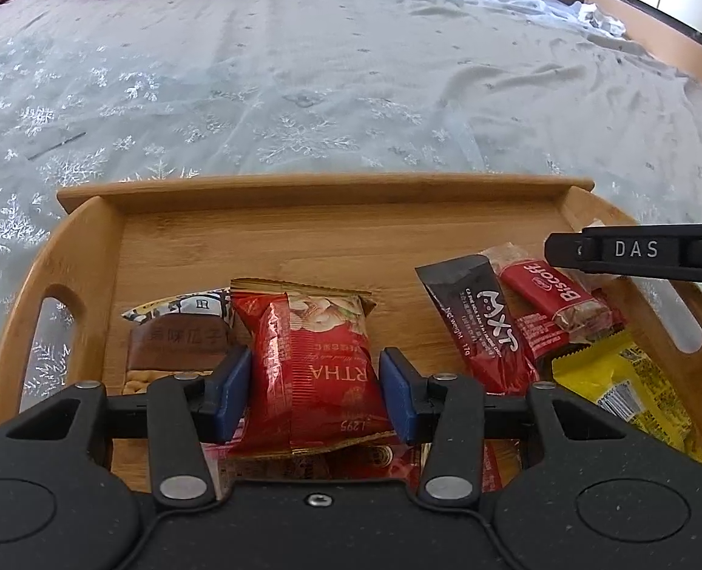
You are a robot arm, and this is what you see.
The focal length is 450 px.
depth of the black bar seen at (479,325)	19.9 cm
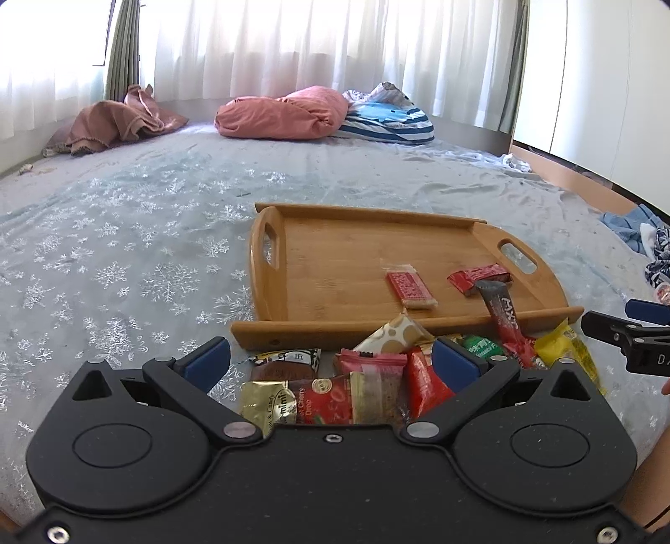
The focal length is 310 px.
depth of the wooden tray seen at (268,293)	24.8 cm
